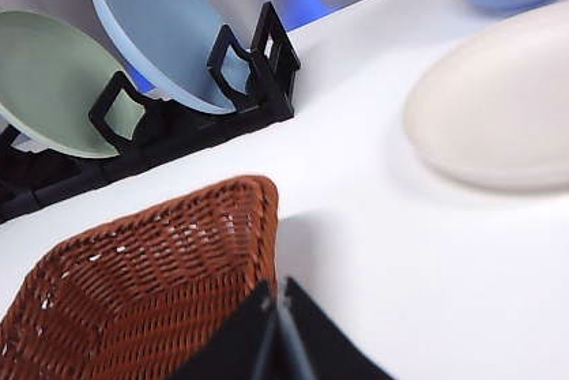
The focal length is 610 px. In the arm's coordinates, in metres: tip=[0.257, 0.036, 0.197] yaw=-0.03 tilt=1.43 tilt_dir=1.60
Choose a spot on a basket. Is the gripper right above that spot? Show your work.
Basket: at (138, 303)
Where the gripper would land: below the picture
Offset right in the picture: about -0.175 m
Offset up in the picture: about 0.238 m
Picture right, in the arm's axes = (cos(yaw), sin(yaw)) = (cos(-0.03), sin(-0.03)) = (1.000, -0.030)
Picture up, in the arm's axes = (-sin(yaw), cos(yaw)) = (0.030, 1.000)
Move = offset right * picture right + offset up * picture up = -0.175 * (1.000, -0.030) + 0.238 * (0.030, 1.000) = (-0.168, 0.243) m
Goal = tip + move = (0.257, 0.036) + (-0.168, 0.243) = (0.089, 0.279) m
Length of the move = sqrt((-0.168)^2 + 0.243^2) = 0.295 m
Lined up (within 0.02 m)? 0.295 >= 0.02, so no
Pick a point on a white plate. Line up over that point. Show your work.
White plate: at (566, 90)
Where the gripper would land: below the picture
Offset right in the picture: about 0.159 m
Offset up in the picture: about 0.302 m
Picture right, in the arm's axes = (cos(yaw), sin(yaw)) = (cos(-0.03), sin(-0.03)) = (1.000, -0.030)
Picture up, in the arm's axes = (-sin(yaw), cos(yaw)) = (0.030, 1.000)
Move = offset right * picture right + offset up * picture up = 0.159 * (1.000, -0.030) + 0.302 * (0.030, 1.000) = (0.168, 0.297) m
Goal = tip + move = (0.257, 0.036) + (0.168, 0.297) = (0.425, 0.333) m
Length of the move = sqrt(0.168^2 + 0.297^2) = 0.341 m
Already lined up (within 0.02 m)? 0.341 >= 0.02, so no
